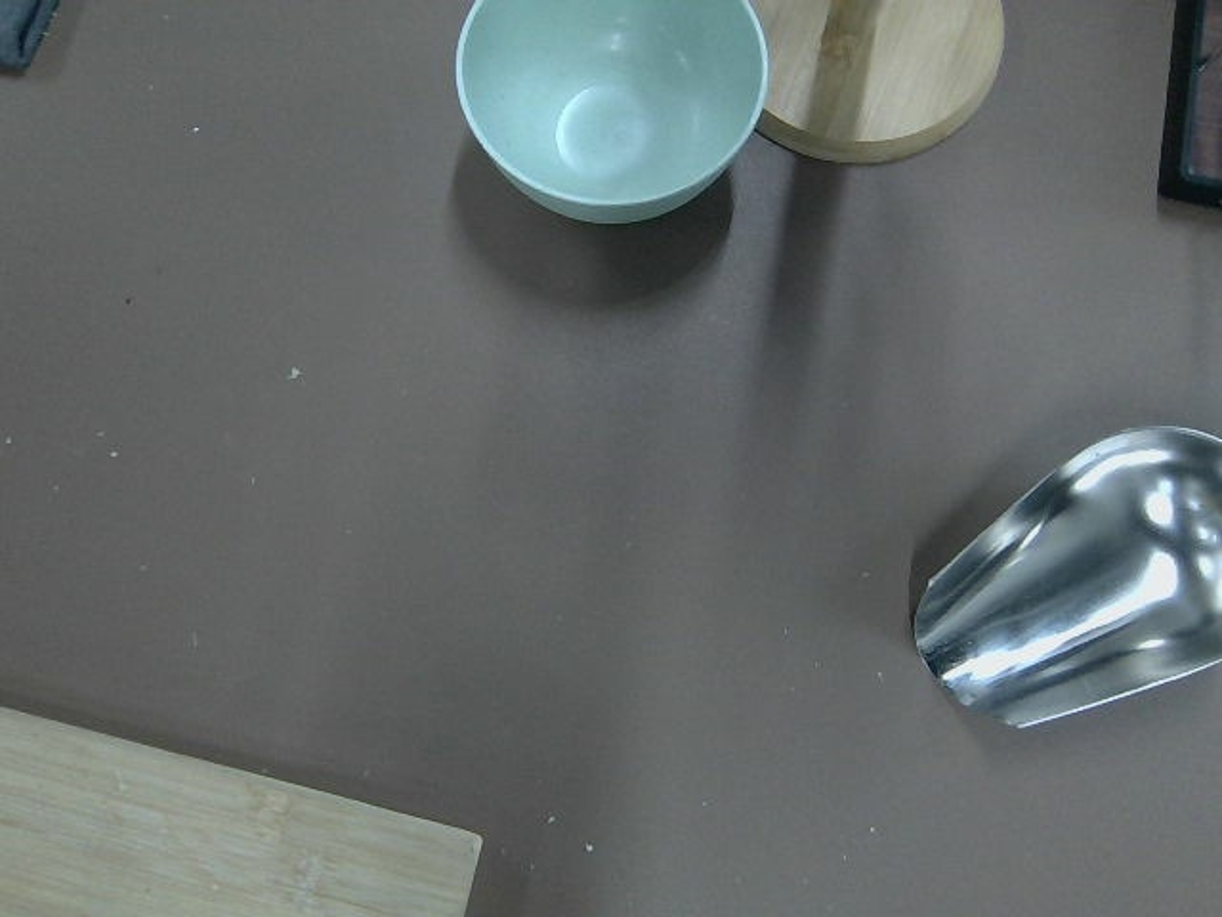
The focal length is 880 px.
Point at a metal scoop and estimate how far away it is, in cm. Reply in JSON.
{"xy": [1083, 602], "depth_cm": 36.0}
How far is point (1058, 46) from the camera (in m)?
0.440
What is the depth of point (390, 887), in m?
0.349
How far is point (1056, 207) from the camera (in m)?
0.421
